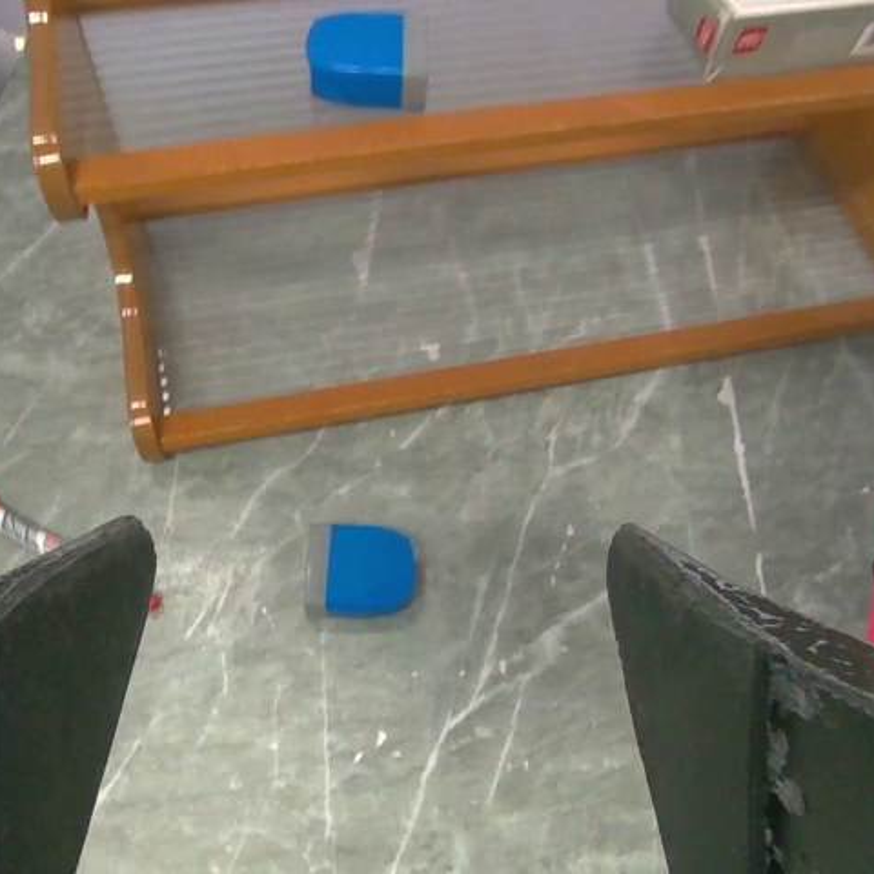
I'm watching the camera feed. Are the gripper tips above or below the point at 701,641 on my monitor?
above
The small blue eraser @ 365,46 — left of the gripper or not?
yes
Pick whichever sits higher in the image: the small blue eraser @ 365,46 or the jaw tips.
the small blue eraser @ 365,46
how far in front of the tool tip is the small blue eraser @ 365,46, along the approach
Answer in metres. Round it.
about 0.26 metres
